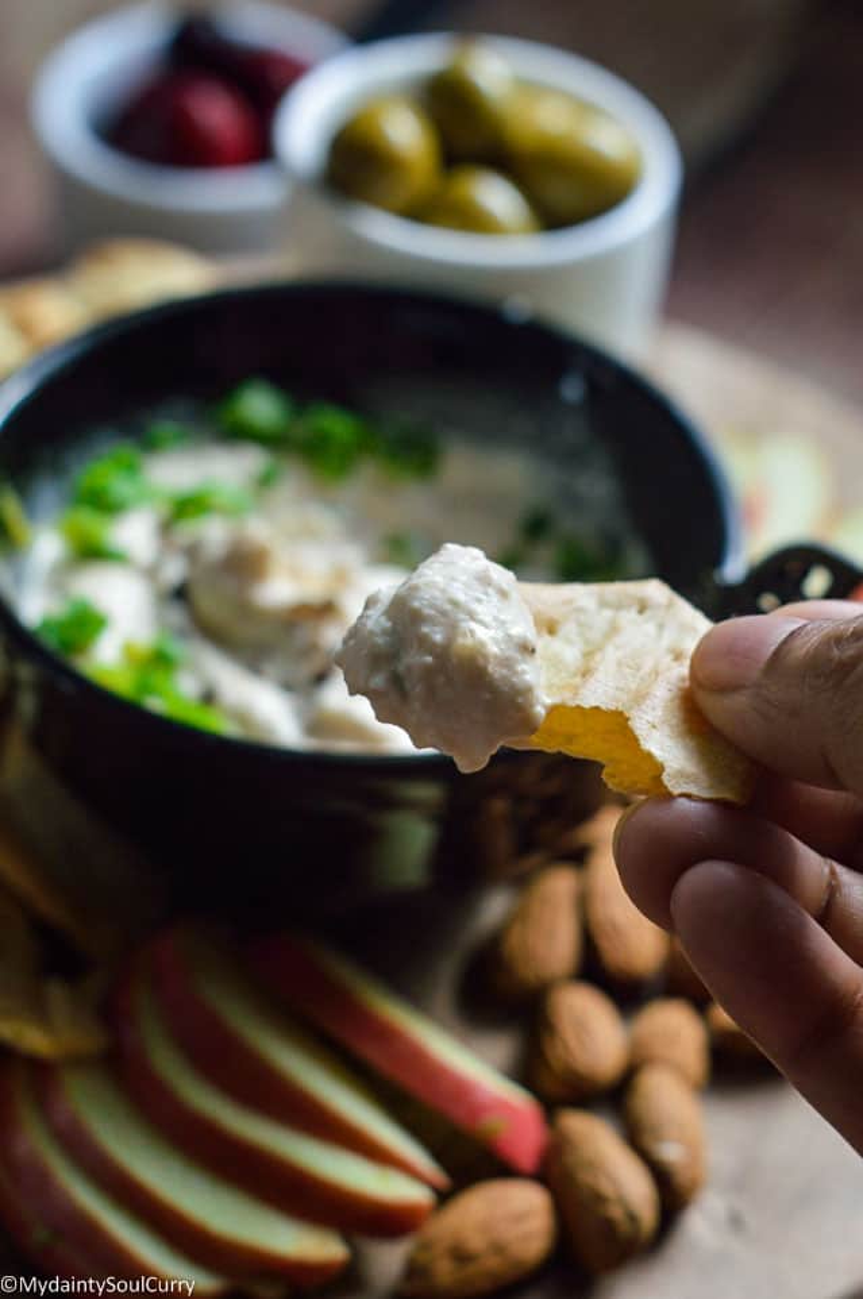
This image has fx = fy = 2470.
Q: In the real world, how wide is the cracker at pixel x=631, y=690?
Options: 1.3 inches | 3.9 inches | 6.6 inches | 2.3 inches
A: 1.3 inches
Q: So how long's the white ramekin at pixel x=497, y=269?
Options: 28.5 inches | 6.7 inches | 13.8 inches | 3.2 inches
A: 3.2 inches
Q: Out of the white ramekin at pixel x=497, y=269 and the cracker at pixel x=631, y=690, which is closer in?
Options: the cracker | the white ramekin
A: the cracker
